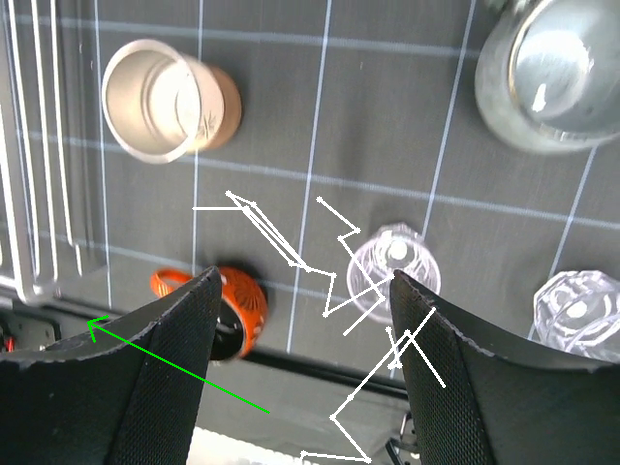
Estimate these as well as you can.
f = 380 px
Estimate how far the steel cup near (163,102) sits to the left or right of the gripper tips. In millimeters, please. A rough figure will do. 123 millimeters left
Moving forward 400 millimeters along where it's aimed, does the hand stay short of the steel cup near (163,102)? No
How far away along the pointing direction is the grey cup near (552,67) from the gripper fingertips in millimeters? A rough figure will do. Around 175 millimeters
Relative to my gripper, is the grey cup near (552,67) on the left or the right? Right
